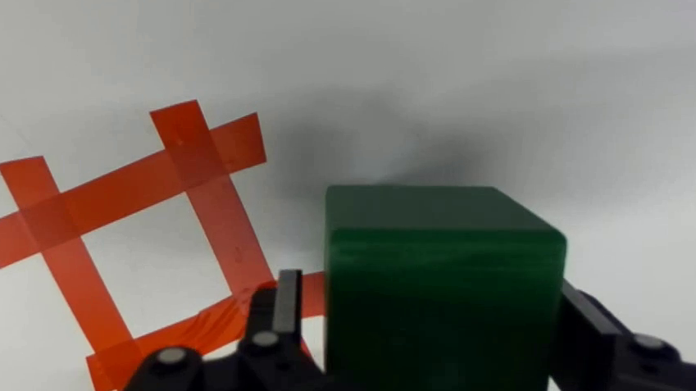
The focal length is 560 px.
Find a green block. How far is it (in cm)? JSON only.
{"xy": [443, 257], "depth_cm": 13.3}
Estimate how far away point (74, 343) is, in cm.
23.3
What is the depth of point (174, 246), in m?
0.221
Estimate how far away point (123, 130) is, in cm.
21.0
